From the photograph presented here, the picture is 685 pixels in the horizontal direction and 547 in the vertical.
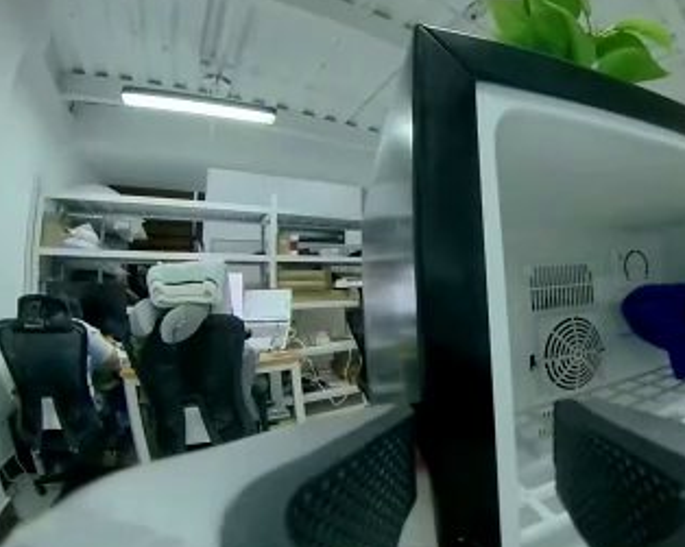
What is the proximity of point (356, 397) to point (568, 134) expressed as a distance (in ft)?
11.662

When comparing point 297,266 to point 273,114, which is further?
point 297,266

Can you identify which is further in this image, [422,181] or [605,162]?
[605,162]

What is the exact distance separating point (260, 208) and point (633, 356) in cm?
320.6

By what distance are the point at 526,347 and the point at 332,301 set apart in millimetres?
3035

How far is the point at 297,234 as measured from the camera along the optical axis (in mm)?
3516

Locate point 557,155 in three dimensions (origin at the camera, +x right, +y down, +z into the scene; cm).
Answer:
(9.9, -5.7, 12.8)

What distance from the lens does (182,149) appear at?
12.435ft

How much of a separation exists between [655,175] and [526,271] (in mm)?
182

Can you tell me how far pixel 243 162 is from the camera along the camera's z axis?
158.65 inches

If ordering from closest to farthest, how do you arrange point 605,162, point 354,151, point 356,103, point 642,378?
point 605,162 < point 642,378 < point 356,103 < point 354,151

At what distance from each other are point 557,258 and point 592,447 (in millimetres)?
299

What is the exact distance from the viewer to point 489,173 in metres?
0.095

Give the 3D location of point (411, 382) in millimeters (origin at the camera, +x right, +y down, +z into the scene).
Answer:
(22, 38, 111)

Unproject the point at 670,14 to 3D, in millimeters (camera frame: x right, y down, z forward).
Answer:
(1830, -1641, 953)

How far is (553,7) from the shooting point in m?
0.190

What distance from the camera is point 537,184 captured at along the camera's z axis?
0.559 ft

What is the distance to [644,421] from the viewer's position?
0.056 meters

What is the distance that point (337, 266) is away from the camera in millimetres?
3527

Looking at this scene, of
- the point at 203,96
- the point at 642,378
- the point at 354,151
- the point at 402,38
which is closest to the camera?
the point at 642,378

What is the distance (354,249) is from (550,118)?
11.561ft

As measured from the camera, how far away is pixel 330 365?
3.759 meters

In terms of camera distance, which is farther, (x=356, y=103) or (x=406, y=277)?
(x=356, y=103)
